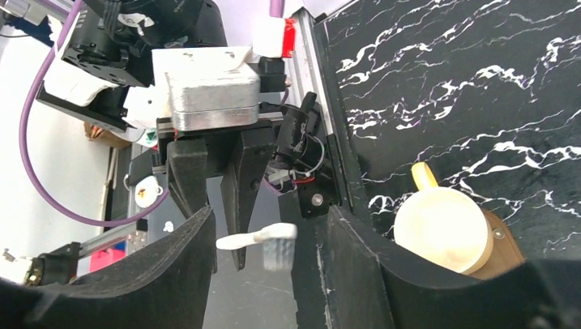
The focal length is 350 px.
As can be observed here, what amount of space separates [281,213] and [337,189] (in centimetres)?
11.0

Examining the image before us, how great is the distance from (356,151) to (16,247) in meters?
2.212

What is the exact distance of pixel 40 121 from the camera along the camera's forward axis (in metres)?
2.161

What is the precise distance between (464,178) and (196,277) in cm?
42.2

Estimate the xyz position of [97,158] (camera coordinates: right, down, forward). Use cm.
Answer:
(-134.8, -4.3, 239.3)

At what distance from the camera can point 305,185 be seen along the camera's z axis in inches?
22.89

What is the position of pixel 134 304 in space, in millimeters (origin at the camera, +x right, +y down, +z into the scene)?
(-27, 24, 59)

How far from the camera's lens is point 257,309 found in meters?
0.565

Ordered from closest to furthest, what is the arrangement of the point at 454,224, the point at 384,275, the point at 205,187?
the point at 384,275 → the point at 205,187 → the point at 454,224

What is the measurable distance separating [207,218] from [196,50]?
3.54 inches

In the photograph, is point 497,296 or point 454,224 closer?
point 497,296

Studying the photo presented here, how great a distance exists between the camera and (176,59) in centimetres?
16.3

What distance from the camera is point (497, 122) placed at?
445 mm

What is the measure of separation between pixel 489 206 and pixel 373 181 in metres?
0.150

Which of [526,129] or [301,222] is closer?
[526,129]

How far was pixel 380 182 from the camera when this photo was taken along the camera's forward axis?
1.676 ft

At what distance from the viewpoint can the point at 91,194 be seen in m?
2.316

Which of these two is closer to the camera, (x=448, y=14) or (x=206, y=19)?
(x=206, y=19)

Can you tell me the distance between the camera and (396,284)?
0.066 meters

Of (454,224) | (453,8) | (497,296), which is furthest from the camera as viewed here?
(453,8)

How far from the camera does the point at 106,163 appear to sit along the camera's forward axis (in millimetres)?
2431

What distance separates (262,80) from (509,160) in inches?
14.74

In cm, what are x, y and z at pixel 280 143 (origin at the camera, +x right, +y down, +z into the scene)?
(-1.4, -2.8, 47.8)
